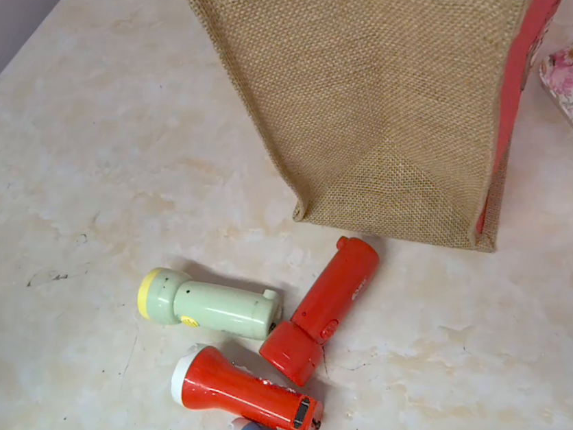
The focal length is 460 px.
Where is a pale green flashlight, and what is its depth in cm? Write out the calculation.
Location: (175, 299)
Opposite edges: (139, 291), (279, 319)
Size in the image = √((279 - 139)² + (319 - 291)²) = 143 px
Real size ≈ 12.4 cm
Distance = focal length × real size / size in the image = 460 × 12.4 / 143 = 39.9 cm
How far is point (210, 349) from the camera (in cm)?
37.5
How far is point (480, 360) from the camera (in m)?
0.368
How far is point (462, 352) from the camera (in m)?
0.373
